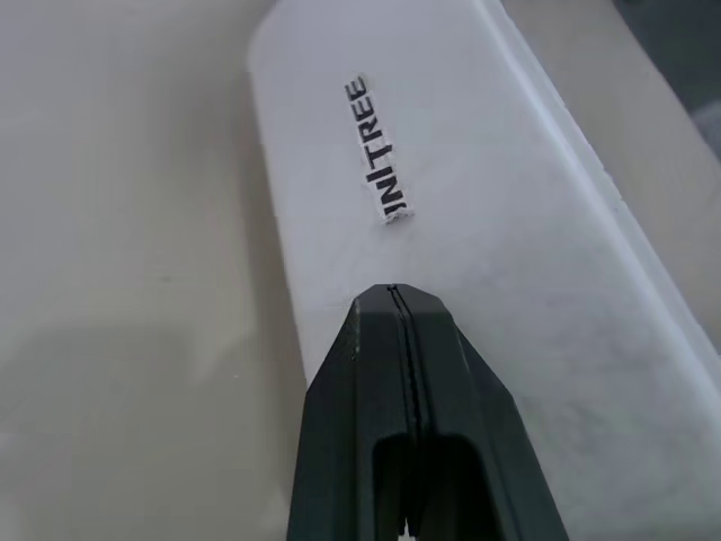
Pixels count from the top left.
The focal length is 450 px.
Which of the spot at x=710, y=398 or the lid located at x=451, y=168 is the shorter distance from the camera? The spot at x=710, y=398
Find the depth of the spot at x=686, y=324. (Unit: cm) 7.5 centimetres
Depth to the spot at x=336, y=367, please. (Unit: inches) 2.6 inches
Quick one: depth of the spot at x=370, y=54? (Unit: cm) 12.2 centimetres
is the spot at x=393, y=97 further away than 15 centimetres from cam No
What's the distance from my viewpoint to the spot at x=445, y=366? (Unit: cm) 6.7 centimetres
